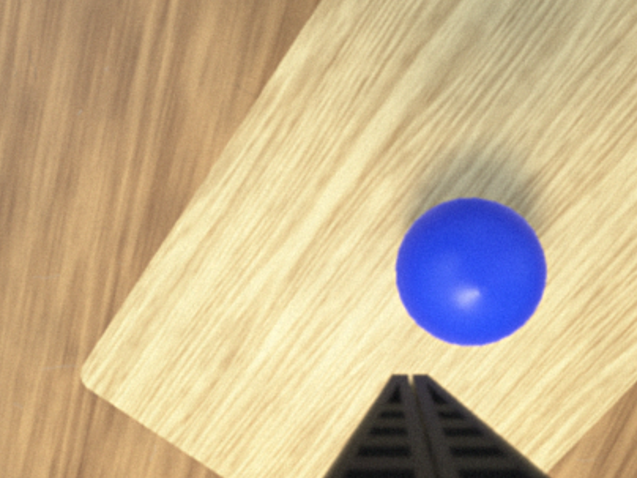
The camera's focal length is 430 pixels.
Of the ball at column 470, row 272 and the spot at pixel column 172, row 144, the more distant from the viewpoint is the spot at pixel column 172, row 144.
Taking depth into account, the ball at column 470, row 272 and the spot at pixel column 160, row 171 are 160 millimetres apart.
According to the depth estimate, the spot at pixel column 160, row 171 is 230 millimetres from the camera.
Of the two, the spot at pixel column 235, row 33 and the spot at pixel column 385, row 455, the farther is the spot at pixel column 235, row 33.
